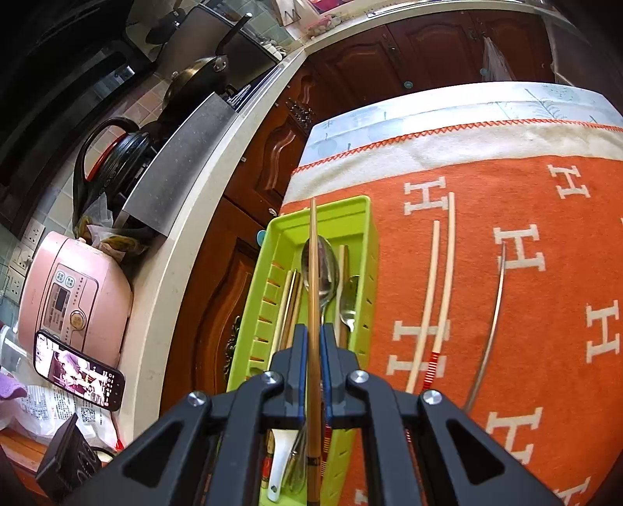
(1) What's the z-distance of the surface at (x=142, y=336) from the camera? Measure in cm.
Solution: Approximately 23.6 centimetres.
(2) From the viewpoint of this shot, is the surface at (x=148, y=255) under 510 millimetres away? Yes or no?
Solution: Yes.
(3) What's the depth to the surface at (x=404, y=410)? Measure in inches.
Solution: Approximately 2.5 inches.
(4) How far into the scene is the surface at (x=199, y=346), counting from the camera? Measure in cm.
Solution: Approximately 31.6 centimetres.
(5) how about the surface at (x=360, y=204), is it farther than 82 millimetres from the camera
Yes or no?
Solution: Yes.
